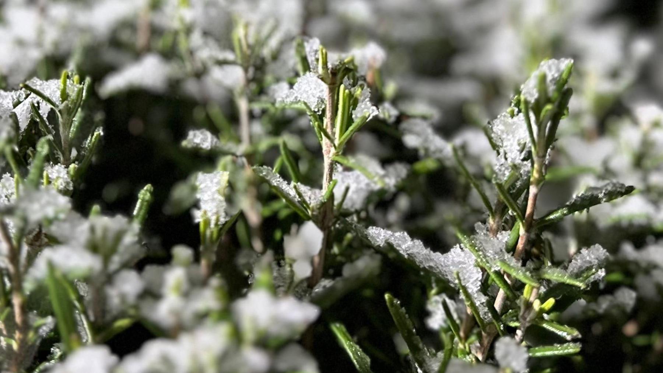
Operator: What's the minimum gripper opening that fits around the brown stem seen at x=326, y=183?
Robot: 3 millimeters.
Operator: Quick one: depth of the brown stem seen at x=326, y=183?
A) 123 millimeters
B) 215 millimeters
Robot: B)
